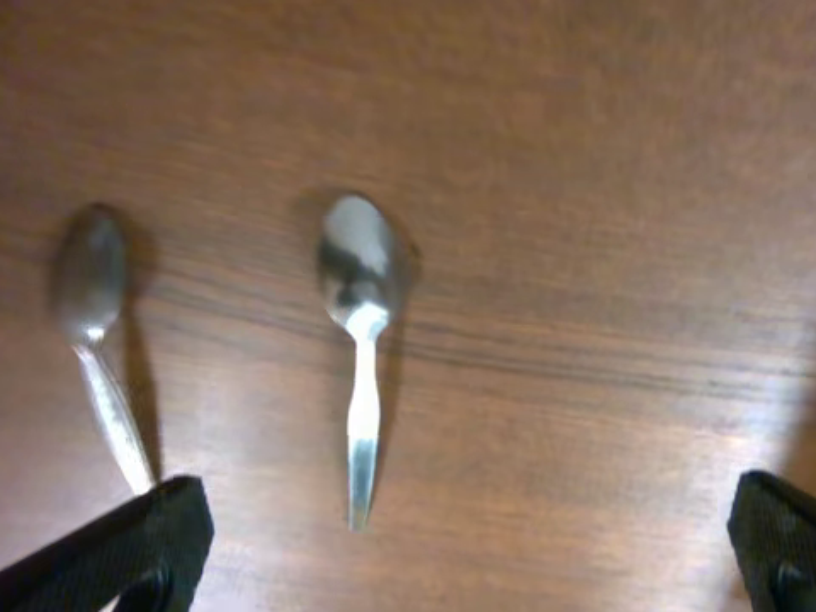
Question: Quick one: gripper-relative move to the spoon seen at 89,264, all three components? (in centimetres)
Answer: 12.5 cm left, 0.6 cm up and 9.5 cm forward

